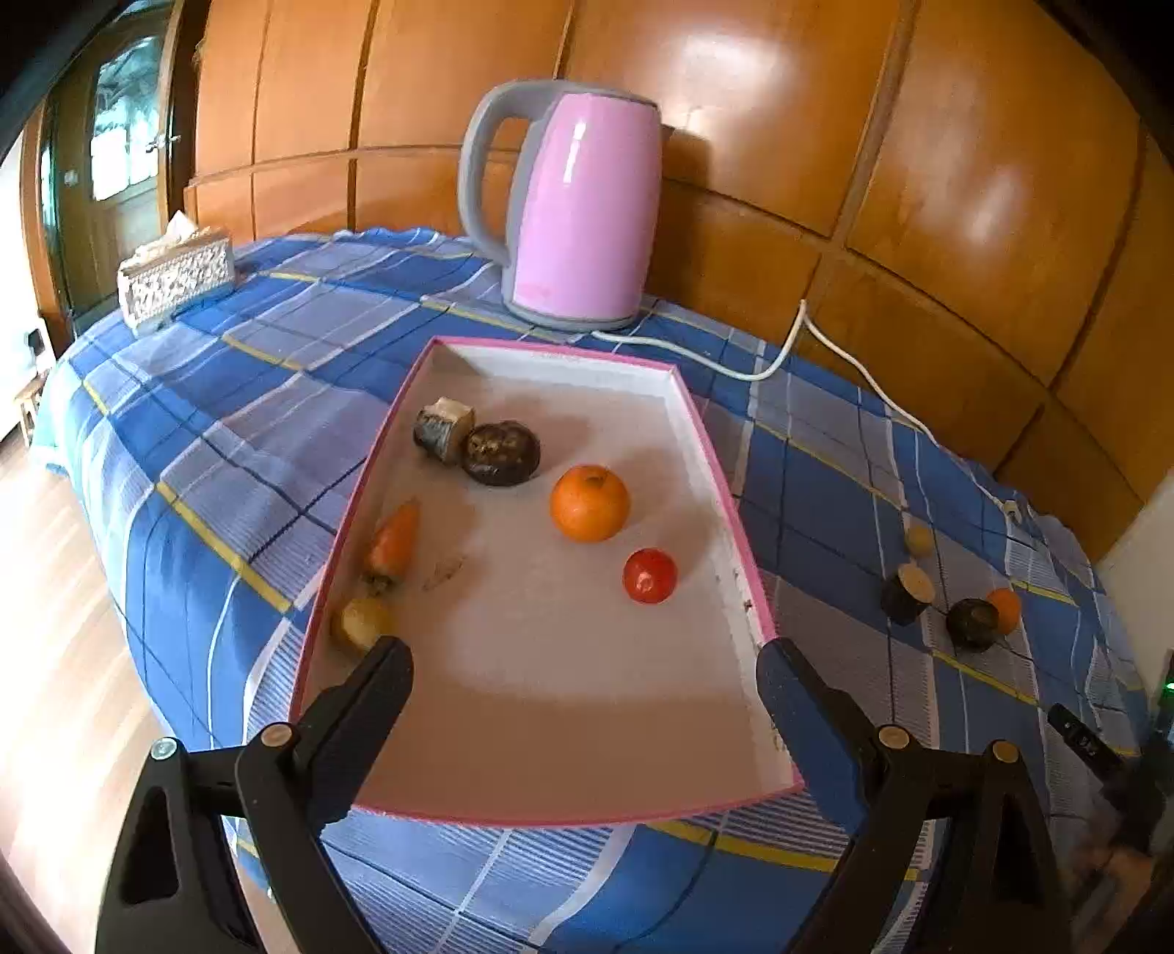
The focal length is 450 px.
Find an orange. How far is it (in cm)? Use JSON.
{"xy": [588, 498], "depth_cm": 20.8}
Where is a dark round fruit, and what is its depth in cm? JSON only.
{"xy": [503, 452], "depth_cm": 23.5}
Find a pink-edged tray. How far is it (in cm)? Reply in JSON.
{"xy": [560, 700], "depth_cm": 17.1}
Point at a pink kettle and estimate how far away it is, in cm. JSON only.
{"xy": [585, 194], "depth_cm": 31.4}
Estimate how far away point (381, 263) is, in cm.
49.4
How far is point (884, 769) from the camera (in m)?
0.056
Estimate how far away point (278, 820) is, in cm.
4.3
